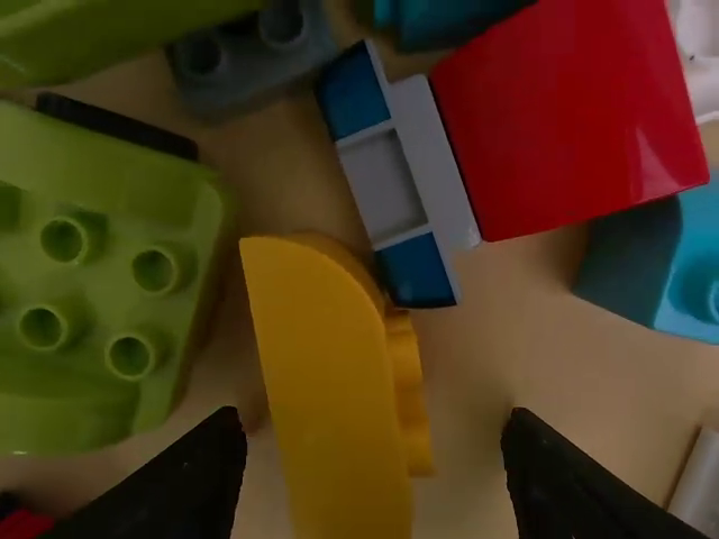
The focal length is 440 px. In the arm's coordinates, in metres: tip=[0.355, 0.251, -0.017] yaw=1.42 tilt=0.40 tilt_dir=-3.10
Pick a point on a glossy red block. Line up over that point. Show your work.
Glossy red block: pixel (567, 112)
Where the gripper would land: (371, 432)
Gap right in the image ≈ 0.031 m
Gap up in the image ≈ 0.059 m
Image right, in the arm's axes = (cos(yaw), sin(yaw)) = (cos(1.42), sin(1.42)) = (0.150, 0.989)
Image up, in the arm's axes = (-sin(yaw), cos(yaw)) = (-0.989, 0.150)
Move = gap right · image right + gap up · image up = 0.031 · (0.150, 0.989) + 0.059 · (-0.989, 0.150) = (-0.054, 0.040) m
Goal = tip + move = (0.355, 0.251) + (-0.054, 0.040) = (0.301, 0.291) m
Distance to move = √((-0.054)² + 0.040²) = 0.067 m
Lined up before the move (within 0.02 m)? 0.067 ≥ 0.02, so no
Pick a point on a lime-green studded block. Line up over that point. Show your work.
Lime-green studded block: pixel (102, 271)
Where the gripper would land: (371, 432)
Gap right in the image ≈ -0.046 m
Gap up in the image ≈ 0.036 m
Image right, in the arm's axes = (cos(yaw), sin(yaw)) = (cos(1.42), sin(1.42)) = (0.150, 0.989)
Image up, in the arm's axes = (-sin(yaw), cos(yaw)) = (-0.989, 0.150)
Move = gap right · image right + gap up · image up = -0.046 · (0.150, 0.989) + 0.036 · (-0.989, 0.150) = (-0.043, -0.040) m
Goal = tip + move = (0.355, 0.251) + (-0.043, -0.040) = (0.312, 0.211) m
Distance to move = √((-0.043)² + (-0.040)²) = 0.059 m
Lined up before the move (within 0.02 m)? 0.059 ≥ 0.02, so no
